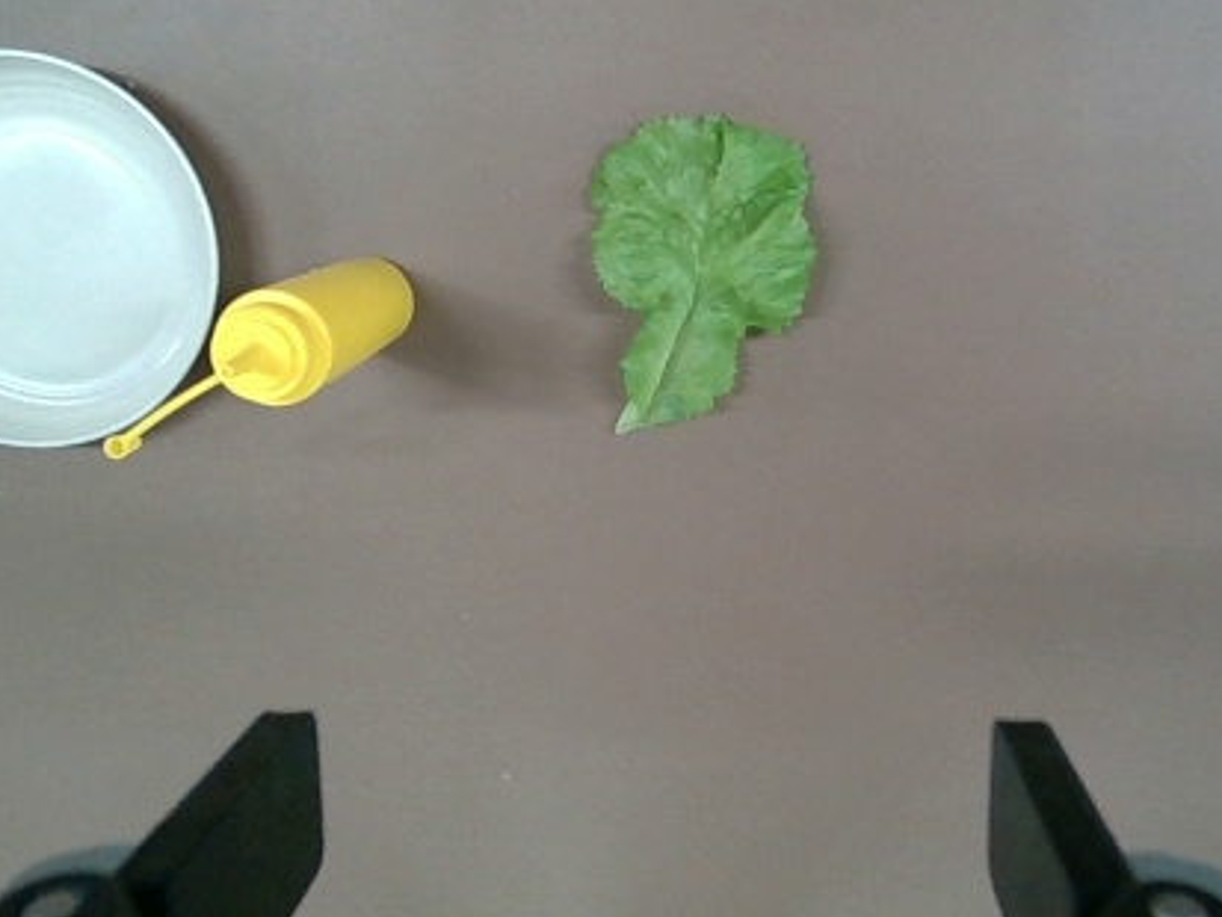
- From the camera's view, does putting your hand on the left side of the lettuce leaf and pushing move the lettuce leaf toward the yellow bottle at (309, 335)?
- no
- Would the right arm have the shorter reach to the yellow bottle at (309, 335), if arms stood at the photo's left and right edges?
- no
